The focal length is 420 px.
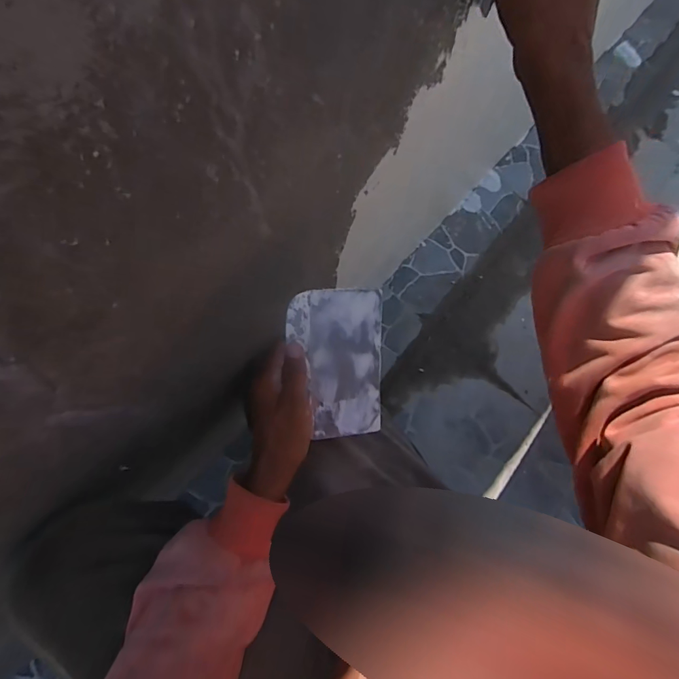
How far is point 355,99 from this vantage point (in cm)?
32.5

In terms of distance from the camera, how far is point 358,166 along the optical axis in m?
0.41

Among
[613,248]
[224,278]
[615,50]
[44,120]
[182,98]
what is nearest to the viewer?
[44,120]

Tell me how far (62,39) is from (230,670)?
0.42m

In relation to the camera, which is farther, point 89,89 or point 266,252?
point 266,252

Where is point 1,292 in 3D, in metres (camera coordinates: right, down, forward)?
(-0.161, -0.022, 0.200)

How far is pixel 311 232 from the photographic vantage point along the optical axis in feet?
1.42

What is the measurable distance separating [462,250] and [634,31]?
0.79m

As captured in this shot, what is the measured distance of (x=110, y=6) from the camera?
158mm

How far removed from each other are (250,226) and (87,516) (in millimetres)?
297

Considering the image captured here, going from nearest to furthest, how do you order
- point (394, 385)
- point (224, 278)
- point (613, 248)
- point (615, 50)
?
point (613, 248) → point (224, 278) → point (394, 385) → point (615, 50)

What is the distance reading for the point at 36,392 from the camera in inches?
10.46

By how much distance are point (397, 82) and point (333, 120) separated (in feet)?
0.28

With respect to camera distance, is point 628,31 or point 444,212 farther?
point 628,31

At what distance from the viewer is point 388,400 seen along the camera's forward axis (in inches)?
31.77

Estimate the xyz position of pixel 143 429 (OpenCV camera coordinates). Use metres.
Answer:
(-0.207, 0.095, 0.442)

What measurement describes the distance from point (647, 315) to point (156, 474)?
1.798 ft

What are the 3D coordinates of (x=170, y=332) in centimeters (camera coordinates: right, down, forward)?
(-14.2, -0.6, 35.0)

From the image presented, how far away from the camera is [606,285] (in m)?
0.29

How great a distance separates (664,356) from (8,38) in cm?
37.0

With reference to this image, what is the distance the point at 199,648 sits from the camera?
32.0 cm

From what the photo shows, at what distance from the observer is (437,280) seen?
0.89m

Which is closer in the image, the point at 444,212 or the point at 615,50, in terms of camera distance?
the point at 444,212
